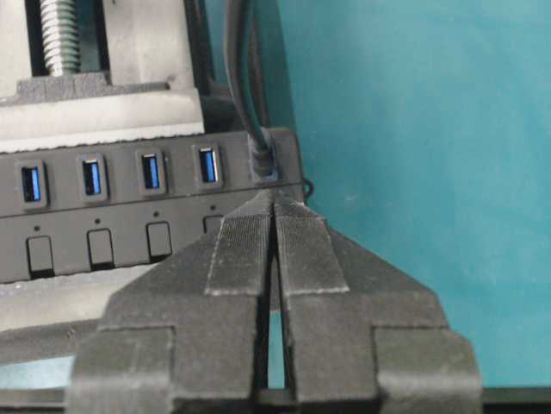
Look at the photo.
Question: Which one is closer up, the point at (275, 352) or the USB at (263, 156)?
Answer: USB at (263, 156)

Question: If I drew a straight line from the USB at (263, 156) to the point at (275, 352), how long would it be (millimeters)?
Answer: 109

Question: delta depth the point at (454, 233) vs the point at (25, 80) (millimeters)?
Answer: 64

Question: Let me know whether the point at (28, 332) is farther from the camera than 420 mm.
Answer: No

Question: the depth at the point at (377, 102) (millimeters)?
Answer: 273

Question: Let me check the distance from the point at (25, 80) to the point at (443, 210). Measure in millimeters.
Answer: 192

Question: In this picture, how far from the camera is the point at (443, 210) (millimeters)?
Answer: 271

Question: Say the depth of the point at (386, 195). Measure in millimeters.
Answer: 269

